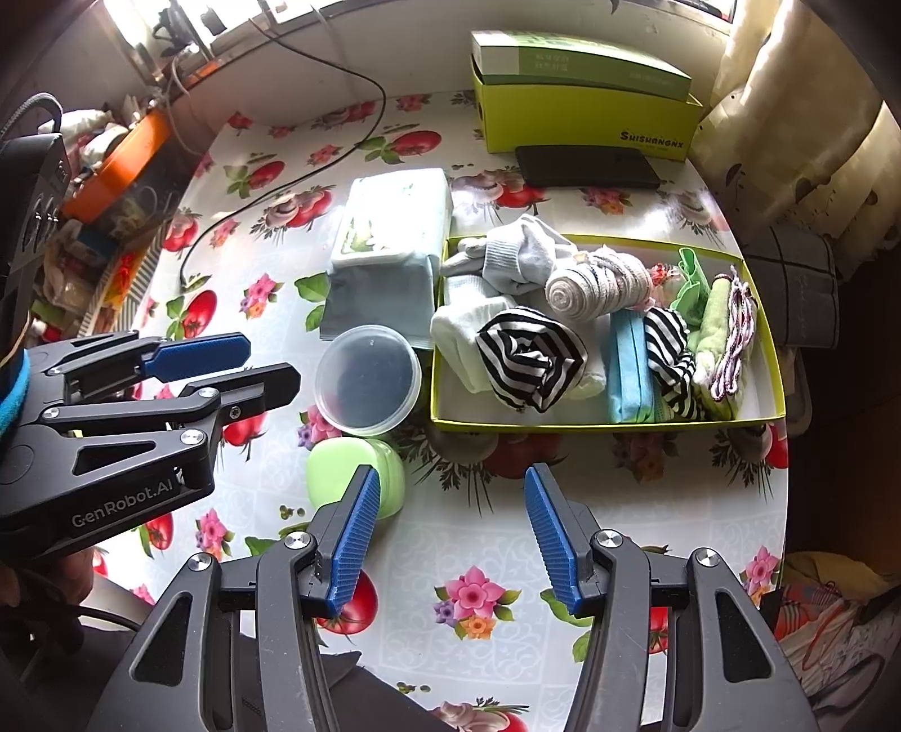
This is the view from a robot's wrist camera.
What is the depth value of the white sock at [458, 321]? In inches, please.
Looks like 8.5 in.
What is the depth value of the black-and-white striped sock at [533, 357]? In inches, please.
Looks like 7.8 in.
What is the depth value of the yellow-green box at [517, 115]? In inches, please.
Looks like 11.7 in.
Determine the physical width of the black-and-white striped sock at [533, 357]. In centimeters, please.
Approximately 6.0 cm.
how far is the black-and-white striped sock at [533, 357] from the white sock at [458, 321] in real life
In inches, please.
Roughly 2.1 in.
